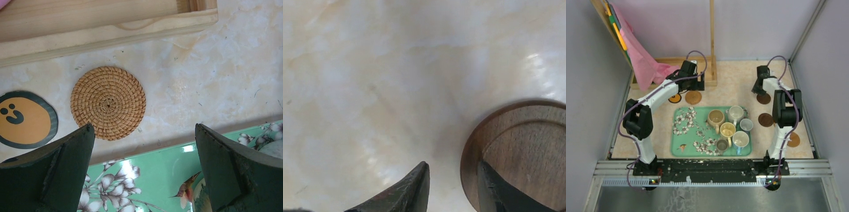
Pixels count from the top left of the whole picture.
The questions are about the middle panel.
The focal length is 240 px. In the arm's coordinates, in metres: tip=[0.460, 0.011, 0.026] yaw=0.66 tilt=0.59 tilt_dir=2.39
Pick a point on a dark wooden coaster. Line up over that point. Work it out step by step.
Dark wooden coaster: pixel (541, 157)
Where the gripper would land: (455, 163)
Offset right in the image ≈ 0.052 m
Offset up in the image ≈ 0.009 m
Image right, in the arm's axes = (cos(yaw), sin(yaw)) = (cos(0.66), sin(0.66)) = (0.790, 0.613)
Image up, in the arm's axes = (-sin(yaw), cos(yaw)) = (-0.613, 0.790)
Move = offset right · image right + offset up · image up = 0.052 · (0.790, 0.613) + 0.009 · (-0.613, 0.790) = (0.036, 0.039) m
Goal = tip + move = (0.460, 0.011) + (0.036, 0.039) = (0.496, 0.050) m
Length of the move = √(0.036² + 0.039²) = 0.053 m
Already lined up (within 0.02 m)? 0.053 ≥ 0.02, so no
